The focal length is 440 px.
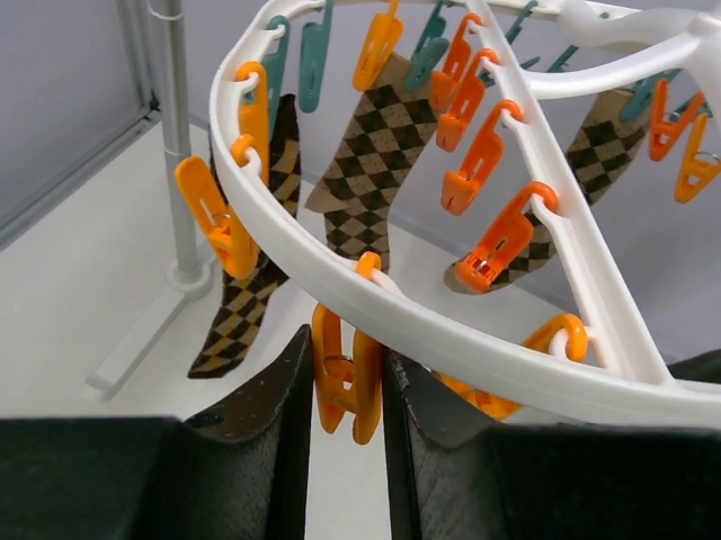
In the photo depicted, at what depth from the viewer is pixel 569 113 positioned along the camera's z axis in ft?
1.697

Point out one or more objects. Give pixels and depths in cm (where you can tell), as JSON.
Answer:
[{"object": "hanger", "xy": [295, 251]}, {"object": "post", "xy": [175, 135], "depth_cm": 37.7}]

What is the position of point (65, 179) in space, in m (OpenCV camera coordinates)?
(-0.445, -0.143, 0.659)

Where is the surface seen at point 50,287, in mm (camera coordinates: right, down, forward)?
(-392, 17, 551)

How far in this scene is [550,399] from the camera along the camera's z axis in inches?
3.98

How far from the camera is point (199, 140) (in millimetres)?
748

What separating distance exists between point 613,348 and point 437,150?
0.562m

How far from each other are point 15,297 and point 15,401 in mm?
132

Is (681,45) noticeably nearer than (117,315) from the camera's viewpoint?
Yes

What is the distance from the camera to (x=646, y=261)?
639 mm

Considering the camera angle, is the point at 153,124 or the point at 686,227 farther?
the point at 153,124

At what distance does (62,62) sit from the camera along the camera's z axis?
0.599 metres

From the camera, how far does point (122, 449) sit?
0.107 ft

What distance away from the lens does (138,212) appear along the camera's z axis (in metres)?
0.640

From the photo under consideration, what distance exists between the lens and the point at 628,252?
640 millimetres

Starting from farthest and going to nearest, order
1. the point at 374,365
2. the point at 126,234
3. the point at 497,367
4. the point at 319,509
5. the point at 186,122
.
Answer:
1. the point at 126,234
2. the point at 319,509
3. the point at 186,122
4. the point at 374,365
5. the point at 497,367

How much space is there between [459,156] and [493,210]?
4.18 inches

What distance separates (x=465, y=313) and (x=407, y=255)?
131 millimetres
